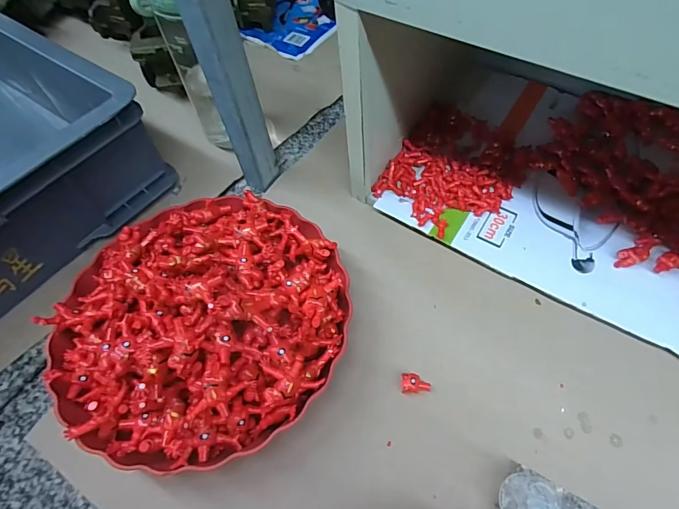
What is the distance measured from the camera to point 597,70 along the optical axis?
0.23 m

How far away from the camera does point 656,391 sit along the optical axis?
34.0 centimetres

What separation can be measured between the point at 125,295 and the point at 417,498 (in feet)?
0.95

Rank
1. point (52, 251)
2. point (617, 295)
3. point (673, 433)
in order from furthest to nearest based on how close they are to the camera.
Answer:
1. point (52, 251)
2. point (617, 295)
3. point (673, 433)

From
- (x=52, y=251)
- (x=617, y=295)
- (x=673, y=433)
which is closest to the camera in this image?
(x=673, y=433)

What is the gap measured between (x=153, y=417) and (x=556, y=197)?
442mm

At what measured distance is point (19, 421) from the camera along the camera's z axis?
0.40 meters

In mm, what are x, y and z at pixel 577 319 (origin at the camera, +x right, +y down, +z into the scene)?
(226, 61, 377)

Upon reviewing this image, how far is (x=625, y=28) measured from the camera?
0.21 metres

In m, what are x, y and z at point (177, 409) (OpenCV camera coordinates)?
(-0.117, 0.114, 0.319)

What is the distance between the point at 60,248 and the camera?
18.56 inches

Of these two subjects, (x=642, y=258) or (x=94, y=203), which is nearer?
(x=642, y=258)

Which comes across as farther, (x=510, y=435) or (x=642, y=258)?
(x=642, y=258)

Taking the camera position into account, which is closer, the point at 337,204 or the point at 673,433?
the point at 673,433

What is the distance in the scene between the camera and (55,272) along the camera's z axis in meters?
0.47

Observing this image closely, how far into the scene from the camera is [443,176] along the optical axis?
464 mm

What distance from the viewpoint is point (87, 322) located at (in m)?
0.38

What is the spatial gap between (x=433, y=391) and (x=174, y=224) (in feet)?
0.95

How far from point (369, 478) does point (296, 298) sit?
15.6cm

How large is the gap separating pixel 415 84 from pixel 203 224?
0.34 meters

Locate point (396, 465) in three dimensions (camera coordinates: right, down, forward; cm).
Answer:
(4.7, 17.1, 33.6)

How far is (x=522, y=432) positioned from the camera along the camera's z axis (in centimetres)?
34.0

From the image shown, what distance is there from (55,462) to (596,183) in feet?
1.91
